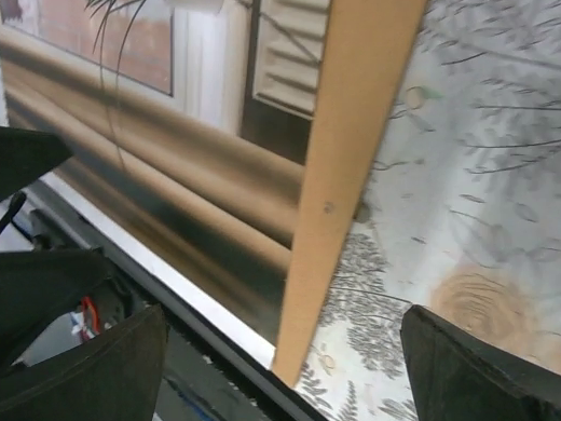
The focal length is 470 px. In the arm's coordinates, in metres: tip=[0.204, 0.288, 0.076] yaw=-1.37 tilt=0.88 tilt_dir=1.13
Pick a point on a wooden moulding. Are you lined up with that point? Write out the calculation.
Wooden moulding: at (374, 21)
Spot straight below the gripper: (402, 255)
Error right in the image ≈ -0.018 m
Error up in the image ≈ 0.089 m
Image right, in the arm's axes = (cos(yaw), sin(yaw)) = (cos(-1.37), sin(-1.37)) = (0.199, -0.980)
Image up, in the arm's axes = (-sin(yaw), cos(yaw)) = (0.980, 0.199)
Move = error right × image right + error up × image up = -0.018 × (0.199, -0.980) + 0.089 × (0.980, 0.199) = (0.084, 0.035) m
New position = tip + move = (0.204, 0.288) + (0.084, 0.035) = (0.288, 0.323) m
Length of the move = √(0.084² + 0.035²) = 0.091 m
Lined up (within 0.02 m)? 0.091 ≥ 0.02, so no
